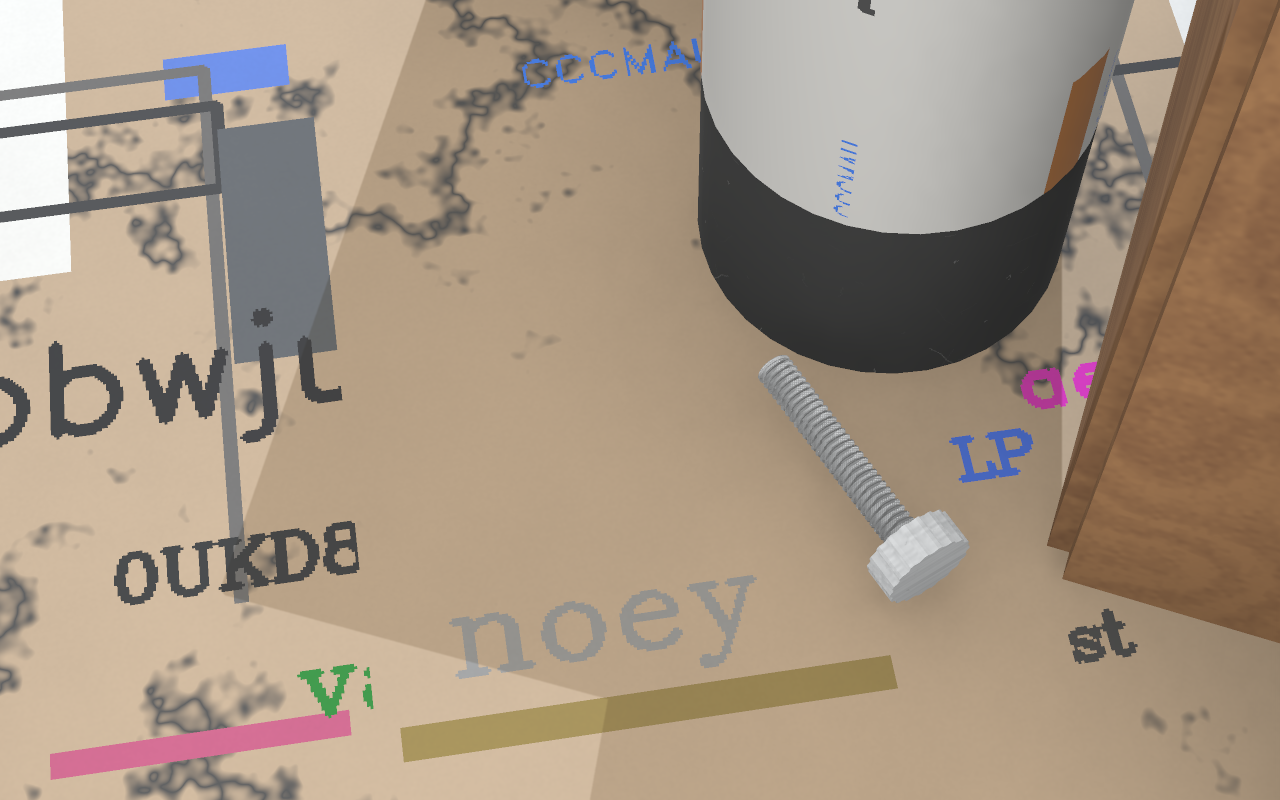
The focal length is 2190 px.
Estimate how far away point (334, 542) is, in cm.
33.3
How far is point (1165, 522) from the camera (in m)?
0.304
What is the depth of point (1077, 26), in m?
0.279
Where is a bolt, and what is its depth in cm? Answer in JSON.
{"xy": [902, 536], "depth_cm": 31.7}
